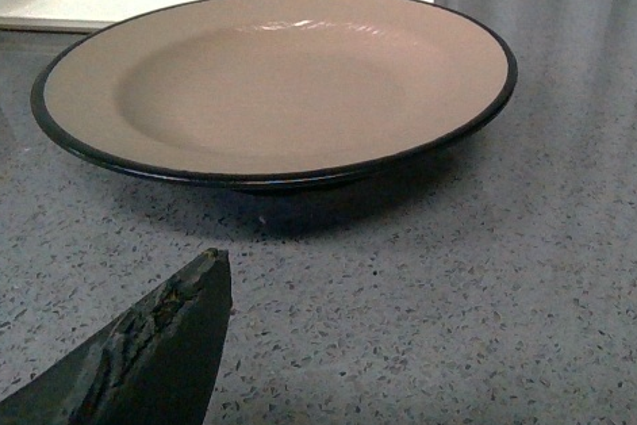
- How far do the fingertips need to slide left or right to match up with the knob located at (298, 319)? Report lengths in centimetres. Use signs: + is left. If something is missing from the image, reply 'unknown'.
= unknown
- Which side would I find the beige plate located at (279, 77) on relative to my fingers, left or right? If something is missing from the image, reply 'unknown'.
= left
